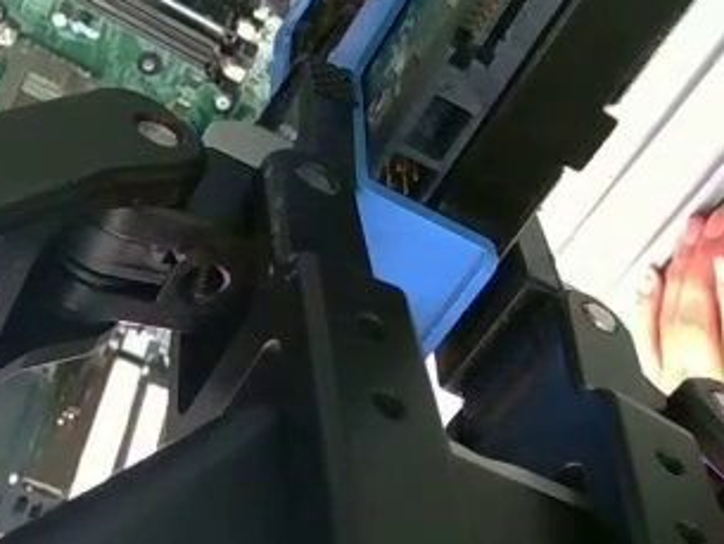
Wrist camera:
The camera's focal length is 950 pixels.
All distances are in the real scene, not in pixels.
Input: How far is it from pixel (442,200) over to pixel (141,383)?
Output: Approx. 42.2 cm.
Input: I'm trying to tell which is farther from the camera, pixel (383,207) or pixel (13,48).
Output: Pixel (13,48).
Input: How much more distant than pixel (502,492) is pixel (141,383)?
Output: Approx. 43.4 cm.
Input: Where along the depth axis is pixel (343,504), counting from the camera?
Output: Approx. 6.9 cm.
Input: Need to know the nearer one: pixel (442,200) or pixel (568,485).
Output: Pixel (568,485).
